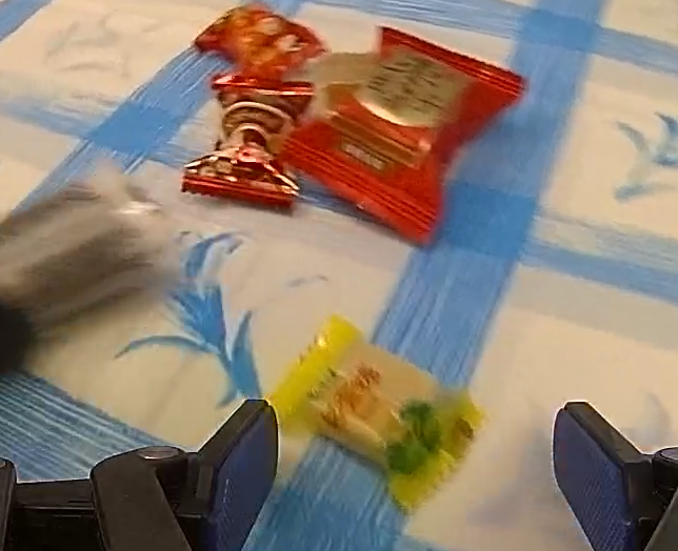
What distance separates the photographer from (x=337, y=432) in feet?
0.57

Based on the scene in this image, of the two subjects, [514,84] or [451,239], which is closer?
[451,239]

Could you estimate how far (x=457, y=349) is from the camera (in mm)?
197

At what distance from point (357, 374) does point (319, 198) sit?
0.243ft

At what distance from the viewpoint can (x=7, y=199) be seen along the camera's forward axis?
0.24 metres

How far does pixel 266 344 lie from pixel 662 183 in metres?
0.13

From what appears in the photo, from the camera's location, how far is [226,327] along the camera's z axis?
0.20m

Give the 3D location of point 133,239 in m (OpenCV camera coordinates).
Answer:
(-0.054, -0.009, 0.202)

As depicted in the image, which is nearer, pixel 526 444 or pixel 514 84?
pixel 526 444

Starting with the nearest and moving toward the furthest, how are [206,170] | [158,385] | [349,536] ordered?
[349,536] → [158,385] → [206,170]

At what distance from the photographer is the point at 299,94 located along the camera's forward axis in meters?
0.26

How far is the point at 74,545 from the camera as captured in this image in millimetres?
88

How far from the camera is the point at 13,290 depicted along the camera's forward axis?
0.616 feet

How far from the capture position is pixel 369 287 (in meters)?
0.21

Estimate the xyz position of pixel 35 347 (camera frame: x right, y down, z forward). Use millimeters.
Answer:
(-82, 20, 200)

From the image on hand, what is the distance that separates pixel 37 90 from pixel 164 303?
127 mm

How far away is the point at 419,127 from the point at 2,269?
12.1 cm
